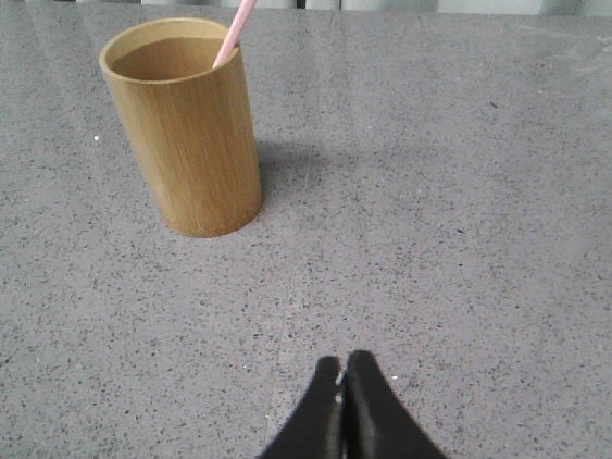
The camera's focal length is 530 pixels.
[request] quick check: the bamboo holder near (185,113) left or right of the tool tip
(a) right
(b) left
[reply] (b) left
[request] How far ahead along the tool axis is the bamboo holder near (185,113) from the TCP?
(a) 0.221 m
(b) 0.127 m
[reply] (a) 0.221 m
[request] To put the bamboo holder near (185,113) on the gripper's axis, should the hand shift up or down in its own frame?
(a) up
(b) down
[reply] (a) up
